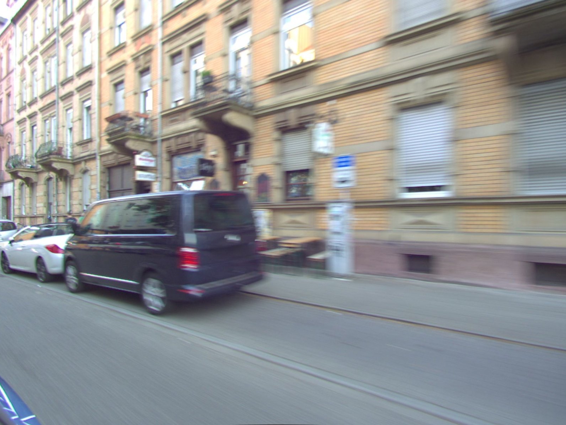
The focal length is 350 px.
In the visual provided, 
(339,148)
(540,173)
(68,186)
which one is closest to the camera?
(540,173)

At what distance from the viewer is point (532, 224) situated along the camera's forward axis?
21.0 feet

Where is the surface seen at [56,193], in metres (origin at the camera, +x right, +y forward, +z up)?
(-13.07, 20.26, 1.06)

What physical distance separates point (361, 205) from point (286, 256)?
233 cm

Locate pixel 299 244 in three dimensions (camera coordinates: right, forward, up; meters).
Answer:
(0.39, 8.24, -0.74)

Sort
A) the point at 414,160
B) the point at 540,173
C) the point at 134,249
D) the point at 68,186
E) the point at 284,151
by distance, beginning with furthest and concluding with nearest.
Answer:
the point at 68,186, the point at 284,151, the point at 414,160, the point at 540,173, the point at 134,249

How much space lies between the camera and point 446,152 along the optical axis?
7.47 meters

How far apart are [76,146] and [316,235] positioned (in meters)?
15.7

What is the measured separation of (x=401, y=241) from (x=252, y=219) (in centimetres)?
358

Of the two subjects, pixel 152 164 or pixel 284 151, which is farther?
pixel 152 164

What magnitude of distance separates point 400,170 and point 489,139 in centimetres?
185

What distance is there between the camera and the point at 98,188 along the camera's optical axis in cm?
1691

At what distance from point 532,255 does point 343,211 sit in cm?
350

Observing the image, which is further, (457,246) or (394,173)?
(394,173)

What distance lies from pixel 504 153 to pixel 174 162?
427 inches

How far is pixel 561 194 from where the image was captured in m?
6.00

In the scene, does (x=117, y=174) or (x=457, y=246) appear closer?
(x=457, y=246)

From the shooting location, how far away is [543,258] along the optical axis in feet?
20.1

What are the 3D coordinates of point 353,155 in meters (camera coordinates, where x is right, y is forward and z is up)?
(1.60, 7.98, 1.25)

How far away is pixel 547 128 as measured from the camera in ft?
21.0

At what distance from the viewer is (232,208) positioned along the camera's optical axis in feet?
18.8

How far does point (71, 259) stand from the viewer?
24.6 ft

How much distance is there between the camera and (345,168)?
811cm
